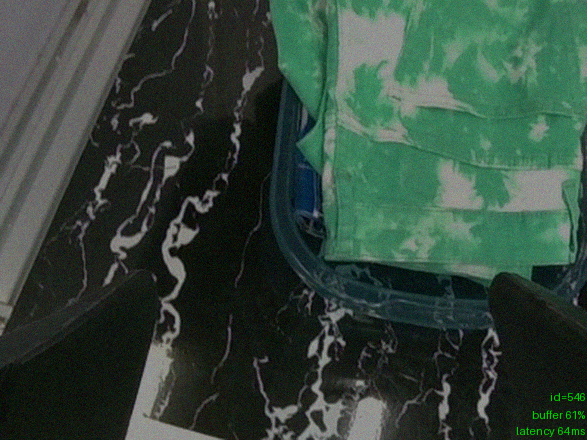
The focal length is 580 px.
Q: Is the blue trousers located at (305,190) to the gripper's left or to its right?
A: Measured against the claw, the blue trousers located at (305,190) lies left.
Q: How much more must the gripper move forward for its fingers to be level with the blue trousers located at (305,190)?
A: Depth-wise, along the approach, the blue trousers located at (305,190) lies in front of the fingers by 0.196 metres.
